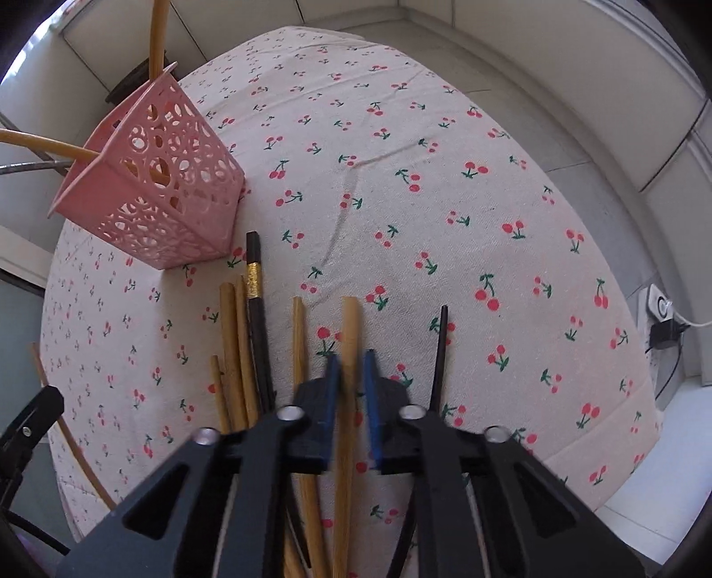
depth reading for point (526, 397): 105 mm
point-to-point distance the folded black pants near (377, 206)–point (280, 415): not in this picture
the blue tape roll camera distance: not in view
basket pixel: (169, 190)
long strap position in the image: not in the image
viewer distance to point (266, 357): 132 mm
